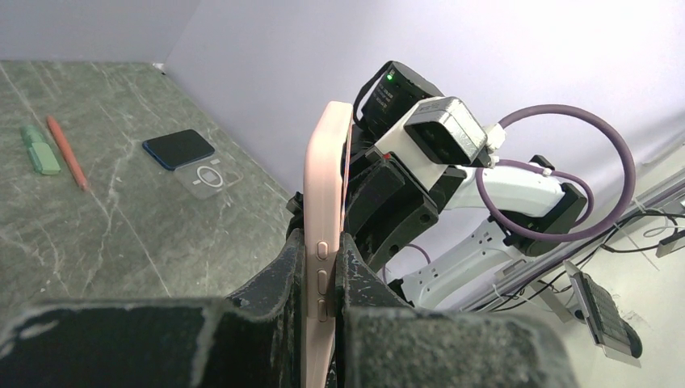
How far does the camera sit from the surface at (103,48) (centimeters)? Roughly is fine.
Depth: 68 centimeters.
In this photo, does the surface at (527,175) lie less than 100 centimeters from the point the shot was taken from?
yep
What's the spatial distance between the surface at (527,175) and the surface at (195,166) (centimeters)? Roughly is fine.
That's roughly 58 centimeters.
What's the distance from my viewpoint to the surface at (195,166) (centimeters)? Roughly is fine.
Roughly 68 centimeters.
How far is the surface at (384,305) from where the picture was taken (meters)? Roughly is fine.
The camera is 0.07 meters from the surface at (384,305).
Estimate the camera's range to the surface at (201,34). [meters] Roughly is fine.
It's roughly 0.83 meters from the lens.
